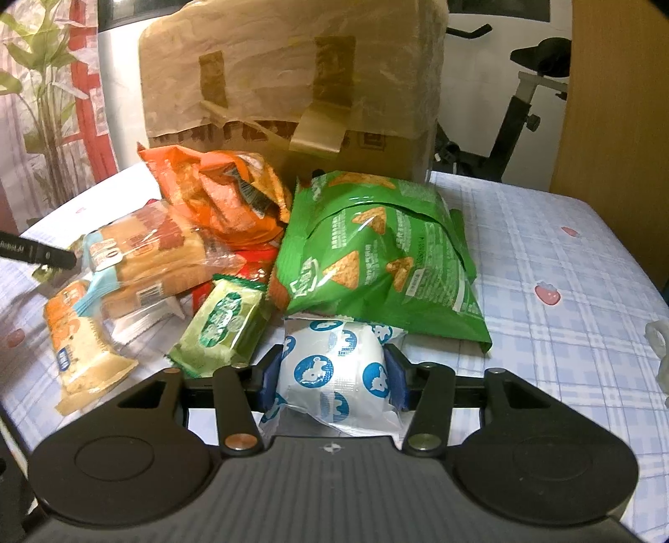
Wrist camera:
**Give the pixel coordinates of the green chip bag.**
x=376, y=259

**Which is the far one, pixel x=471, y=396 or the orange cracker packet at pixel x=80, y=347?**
the orange cracker packet at pixel x=80, y=347

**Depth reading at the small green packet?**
about 16 cm

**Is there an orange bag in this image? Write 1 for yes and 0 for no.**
1

